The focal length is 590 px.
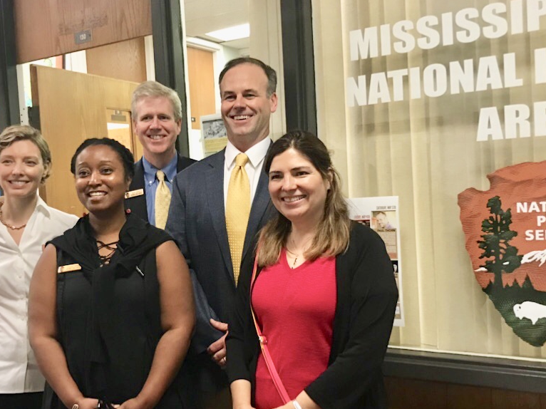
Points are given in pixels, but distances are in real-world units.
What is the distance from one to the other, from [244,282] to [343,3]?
1.07 metres

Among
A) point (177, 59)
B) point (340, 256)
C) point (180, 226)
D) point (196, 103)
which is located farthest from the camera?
point (196, 103)

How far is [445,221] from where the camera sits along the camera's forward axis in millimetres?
1874

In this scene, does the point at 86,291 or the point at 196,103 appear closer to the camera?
the point at 86,291

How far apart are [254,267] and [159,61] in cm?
124

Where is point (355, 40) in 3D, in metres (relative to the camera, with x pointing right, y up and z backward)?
(0.27, 0.54, -1.98)

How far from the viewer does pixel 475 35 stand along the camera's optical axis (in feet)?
5.99

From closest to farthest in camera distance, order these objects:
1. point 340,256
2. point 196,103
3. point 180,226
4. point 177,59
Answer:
1. point 340,256
2. point 180,226
3. point 177,59
4. point 196,103

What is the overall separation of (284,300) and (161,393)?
0.45m

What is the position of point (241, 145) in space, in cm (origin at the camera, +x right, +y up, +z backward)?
(-9, 16, -165)

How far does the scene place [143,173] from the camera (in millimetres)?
1936

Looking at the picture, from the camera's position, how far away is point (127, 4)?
245 cm

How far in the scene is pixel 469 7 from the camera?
1.83 metres

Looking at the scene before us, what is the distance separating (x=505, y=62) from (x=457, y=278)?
2.16ft

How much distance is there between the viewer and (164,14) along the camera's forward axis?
2.30m

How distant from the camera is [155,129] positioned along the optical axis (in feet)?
6.13

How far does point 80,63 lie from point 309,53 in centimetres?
222

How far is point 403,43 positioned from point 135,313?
3.86 feet

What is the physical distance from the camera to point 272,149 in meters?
1.41

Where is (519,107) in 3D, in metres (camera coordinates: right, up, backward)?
(0.71, 0.28, -1.78)

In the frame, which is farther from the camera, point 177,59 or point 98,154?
point 177,59

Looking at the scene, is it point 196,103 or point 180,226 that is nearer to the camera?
point 180,226

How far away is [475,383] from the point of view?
177 centimetres
